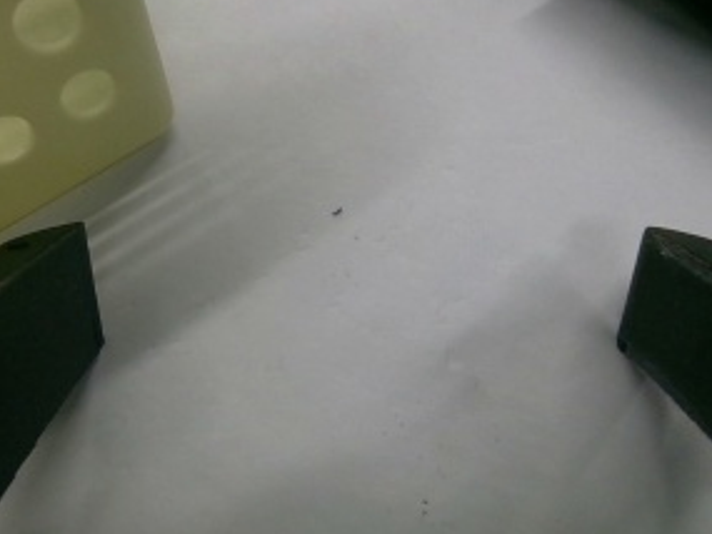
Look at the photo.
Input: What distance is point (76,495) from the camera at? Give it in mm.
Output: Somewhere near 84 millimeters.
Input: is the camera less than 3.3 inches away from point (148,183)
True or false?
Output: False
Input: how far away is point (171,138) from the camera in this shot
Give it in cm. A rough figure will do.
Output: About 11 centimeters.
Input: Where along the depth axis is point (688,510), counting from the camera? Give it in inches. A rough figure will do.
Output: Point (688,510) sits about 4 inches away.
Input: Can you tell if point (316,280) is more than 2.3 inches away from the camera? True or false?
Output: True
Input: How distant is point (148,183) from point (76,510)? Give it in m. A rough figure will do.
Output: My estimate is 0.06 meters.
